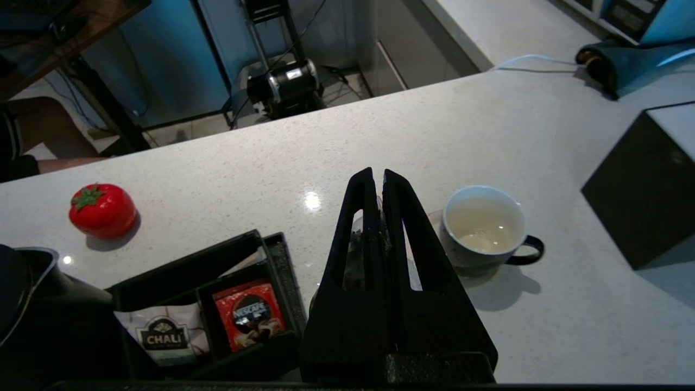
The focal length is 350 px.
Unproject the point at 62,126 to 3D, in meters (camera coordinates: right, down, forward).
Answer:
(-1.007, -0.265, 1.225)

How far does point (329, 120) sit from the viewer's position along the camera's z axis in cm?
63.0

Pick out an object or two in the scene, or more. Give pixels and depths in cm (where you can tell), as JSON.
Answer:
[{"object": "little pale liquid", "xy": [480, 226], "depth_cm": 40.8}, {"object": "white CHALI packet", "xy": [163, 336], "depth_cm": 37.7}, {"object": "tea bag", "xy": [355, 254]}, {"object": "red Nescafe packet", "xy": [251, 315], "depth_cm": 40.4}]

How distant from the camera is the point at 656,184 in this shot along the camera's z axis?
38.6 cm

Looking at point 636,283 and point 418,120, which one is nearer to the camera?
point 636,283

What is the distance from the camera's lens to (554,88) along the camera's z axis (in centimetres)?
62.8

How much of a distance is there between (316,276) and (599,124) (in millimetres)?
515

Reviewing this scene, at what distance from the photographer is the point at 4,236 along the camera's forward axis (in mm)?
537

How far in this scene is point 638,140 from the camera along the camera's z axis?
0.397 m

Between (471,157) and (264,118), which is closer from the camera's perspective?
(471,157)

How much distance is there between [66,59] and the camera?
0.935 meters

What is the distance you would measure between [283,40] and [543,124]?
120.2 cm

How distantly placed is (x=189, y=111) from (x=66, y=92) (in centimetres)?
55.1

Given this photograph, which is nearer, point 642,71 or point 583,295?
point 583,295

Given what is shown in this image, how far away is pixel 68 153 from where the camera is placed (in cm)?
124.4

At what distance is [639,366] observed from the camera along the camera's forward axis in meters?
0.386

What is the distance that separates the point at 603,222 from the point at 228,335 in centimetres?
50.1

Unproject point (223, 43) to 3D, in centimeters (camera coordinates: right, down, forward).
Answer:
(-58.9, -74.1, 164.7)
